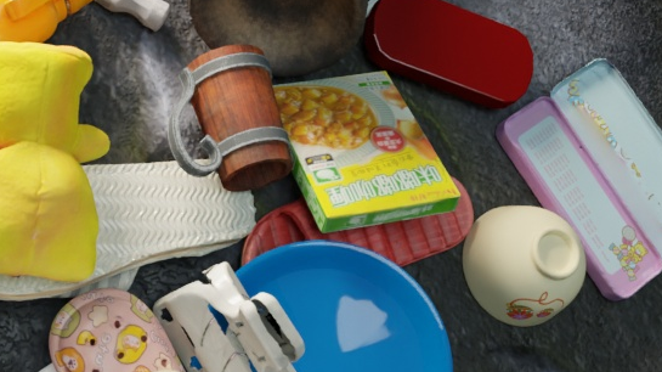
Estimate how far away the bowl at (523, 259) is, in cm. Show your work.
Edges: (462, 265), (586, 265)
True size ~ 11.7 cm
Size in the image = 586 - 462 = 124 px
Focal length ~ 1110 px
Depth = focal length * true size / size in the image = 1110 * 11.7 / 124 = 104.7 cm
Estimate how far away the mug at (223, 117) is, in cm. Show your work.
Edges: (231, 44), (231, 191)
True size ~ 13.0 cm
Size in the image = 191 - 44 = 147 px
Depth = focal length * true size / size in the image = 1110 * 13.0 / 147 = 98.2 cm
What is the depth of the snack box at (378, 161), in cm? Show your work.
Edges: (294, 177), (434, 148)
True size ~ 13.1 cm
Size in the image = sqrt((434 - 294)**2 + (177 - 148)**2) = 143 px
Depth = focal length * true size / size in the image = 1110 * 13.1 / 143 = 101.7 cm
